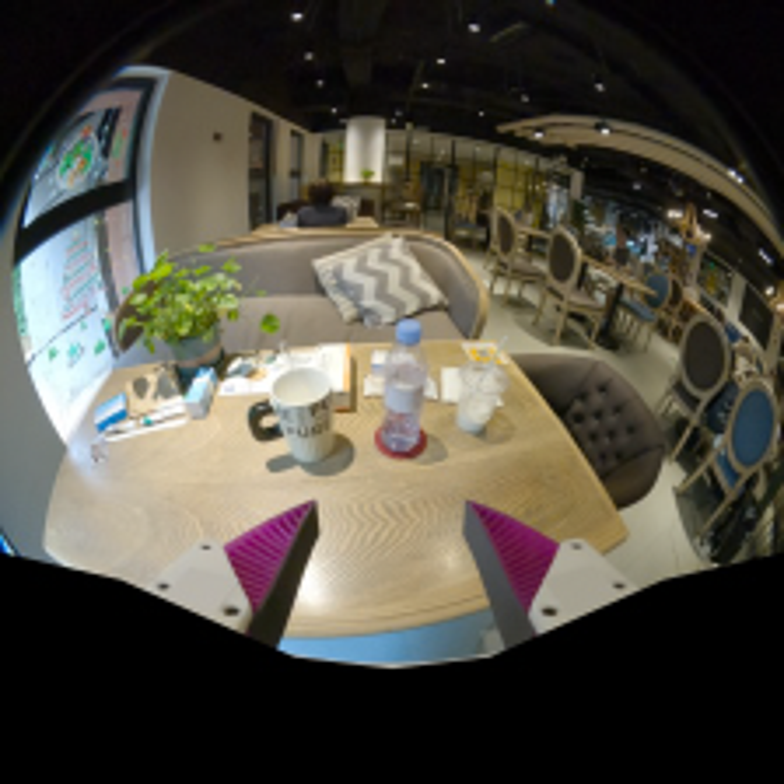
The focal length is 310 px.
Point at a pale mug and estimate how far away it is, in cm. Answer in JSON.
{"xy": [306, 421], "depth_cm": 40.4}
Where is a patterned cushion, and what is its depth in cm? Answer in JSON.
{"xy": [386, 285], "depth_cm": 131.4}
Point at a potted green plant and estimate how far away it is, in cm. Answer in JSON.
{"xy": [176, 306], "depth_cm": 48.2}
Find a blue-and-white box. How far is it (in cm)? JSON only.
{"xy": [201, 397], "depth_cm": 51.5}
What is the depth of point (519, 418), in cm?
58.7
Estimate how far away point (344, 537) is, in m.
0.376
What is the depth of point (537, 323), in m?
2.747
